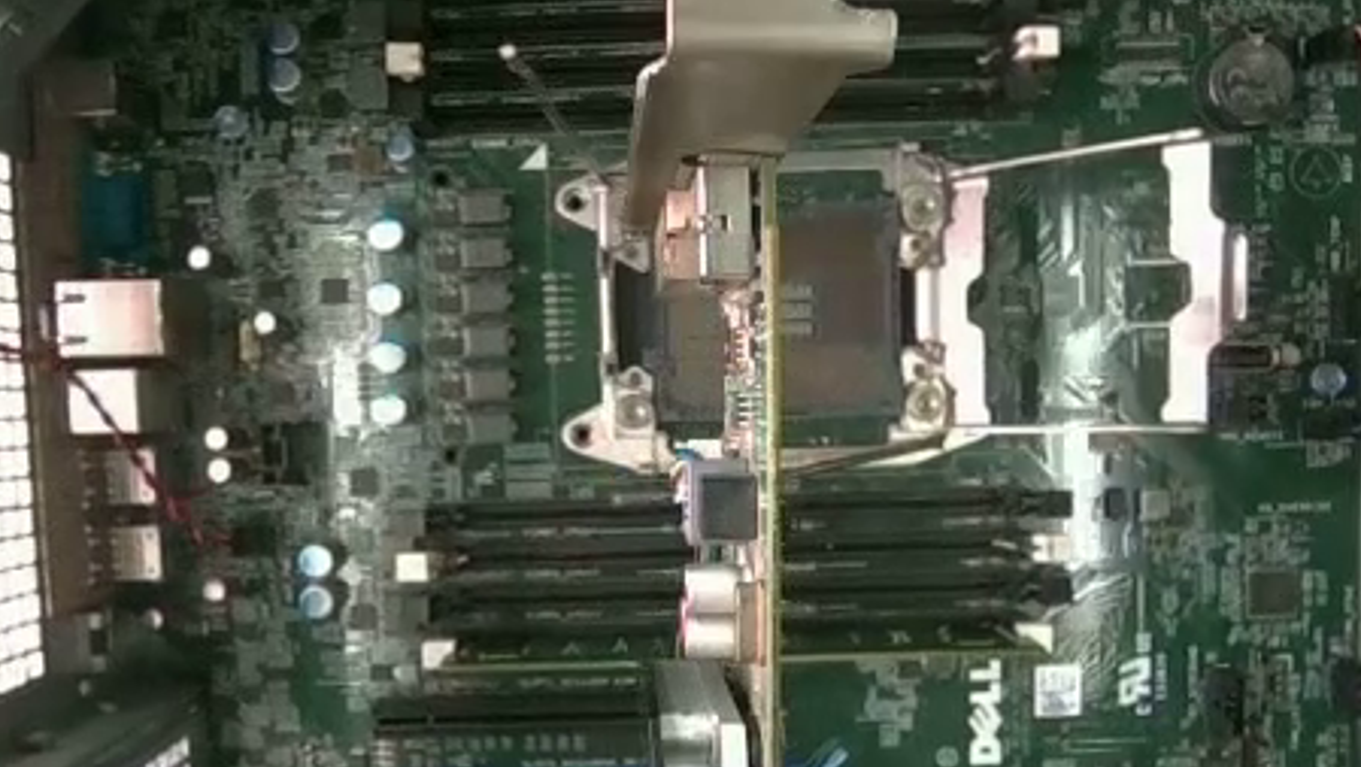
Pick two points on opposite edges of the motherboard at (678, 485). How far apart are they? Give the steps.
Real size ≈ 30.1 cm
Opposite edges: (103, 500), (1355, 468)
Size in the image = √((1355 − 103)² + (500 − 468)²) = 1252 px
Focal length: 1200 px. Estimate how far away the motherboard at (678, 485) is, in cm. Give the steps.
Distance from the camera = focal length × real size ÷ size in the image = 1200 × 30.1 ÷ 1252 = 28.8 cm
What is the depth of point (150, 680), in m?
0.287
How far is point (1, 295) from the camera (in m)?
0.246
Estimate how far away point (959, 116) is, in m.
0.283
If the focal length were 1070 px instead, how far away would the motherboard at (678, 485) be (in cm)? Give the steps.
Distance from the camera = focal length × real size ÷ size in the image = 1070 × 30.1 ÷ 1252 = 25.7 cm
